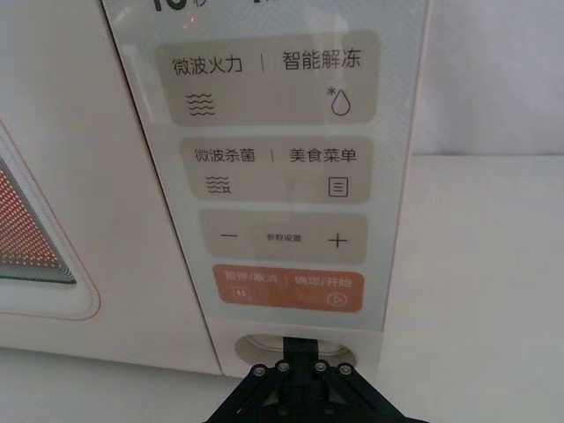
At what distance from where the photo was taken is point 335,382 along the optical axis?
5.23 inches

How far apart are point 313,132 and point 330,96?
0.011 m

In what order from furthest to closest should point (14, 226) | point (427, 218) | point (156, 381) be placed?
point (427, 218) > point (156, 381) > point (14, 226)

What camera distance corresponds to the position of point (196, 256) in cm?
13.5

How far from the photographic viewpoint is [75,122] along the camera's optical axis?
4.29 inches

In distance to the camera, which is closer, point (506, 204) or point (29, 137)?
point (29, 137)

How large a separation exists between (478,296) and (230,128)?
0.219 meters

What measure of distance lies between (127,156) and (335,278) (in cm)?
8.4

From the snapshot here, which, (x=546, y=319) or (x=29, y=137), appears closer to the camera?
(x=29, y=137)

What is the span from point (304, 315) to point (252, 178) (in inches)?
2.61

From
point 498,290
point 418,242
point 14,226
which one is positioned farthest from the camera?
point 418,242

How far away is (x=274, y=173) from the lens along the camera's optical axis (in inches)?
4.22

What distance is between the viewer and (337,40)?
83mm

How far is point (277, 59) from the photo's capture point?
8.7 cm

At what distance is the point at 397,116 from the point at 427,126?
331 millimetres

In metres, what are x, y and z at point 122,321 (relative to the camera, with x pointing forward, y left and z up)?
(0.171, 0.079, -0.053)

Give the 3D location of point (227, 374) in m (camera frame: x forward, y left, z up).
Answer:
(0.183, 0.028, -0.085)

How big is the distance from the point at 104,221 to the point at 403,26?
4.69 inches

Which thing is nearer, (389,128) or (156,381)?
(389,128)

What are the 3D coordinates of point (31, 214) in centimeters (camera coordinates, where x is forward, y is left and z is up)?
(14.0, 10.2, 0.0)

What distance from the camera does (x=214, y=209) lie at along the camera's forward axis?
0.119m

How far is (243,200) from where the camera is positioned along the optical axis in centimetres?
11.5

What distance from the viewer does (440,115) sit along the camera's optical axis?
376 millimetres
